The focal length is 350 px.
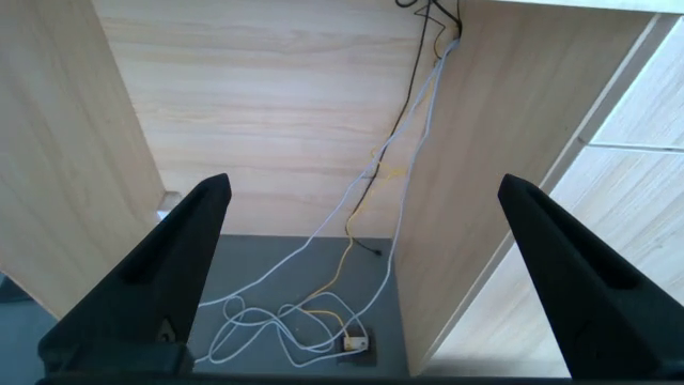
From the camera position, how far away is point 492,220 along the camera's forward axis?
580 millimetres

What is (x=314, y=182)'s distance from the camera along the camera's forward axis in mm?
1084

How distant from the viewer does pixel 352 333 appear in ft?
3.488

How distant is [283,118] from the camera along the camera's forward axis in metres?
0.923

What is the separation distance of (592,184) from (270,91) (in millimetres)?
690

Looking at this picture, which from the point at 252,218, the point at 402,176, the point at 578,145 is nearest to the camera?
the point at 578,145

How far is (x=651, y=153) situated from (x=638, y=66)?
0.351ft

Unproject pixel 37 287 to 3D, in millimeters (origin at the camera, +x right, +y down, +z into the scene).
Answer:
(-536, 146, 651)

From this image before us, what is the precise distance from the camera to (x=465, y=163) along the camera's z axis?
68.6 centimetres

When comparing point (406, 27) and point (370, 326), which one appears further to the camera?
point (370, 326)

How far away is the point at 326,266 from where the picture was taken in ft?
3.886

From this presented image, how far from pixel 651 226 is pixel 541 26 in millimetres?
294

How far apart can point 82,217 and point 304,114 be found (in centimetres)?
52.6

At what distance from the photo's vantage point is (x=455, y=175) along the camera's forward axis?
28.80 inches

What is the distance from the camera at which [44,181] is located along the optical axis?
25.06 inches

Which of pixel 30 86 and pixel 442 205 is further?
pixel 442 205

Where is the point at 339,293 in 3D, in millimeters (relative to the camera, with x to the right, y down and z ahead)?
(-6, 280, 1131)

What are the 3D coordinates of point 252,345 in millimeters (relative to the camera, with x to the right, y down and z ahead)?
(-249, 401, 1031)

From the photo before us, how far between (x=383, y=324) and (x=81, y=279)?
765mm

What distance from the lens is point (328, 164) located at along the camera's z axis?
1.031 metres

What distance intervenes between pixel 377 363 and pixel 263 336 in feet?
1.089

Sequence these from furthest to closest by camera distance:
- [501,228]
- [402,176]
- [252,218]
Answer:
[252,218], [402,176], [501,228]

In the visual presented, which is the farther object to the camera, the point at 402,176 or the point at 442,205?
the point at 402,176
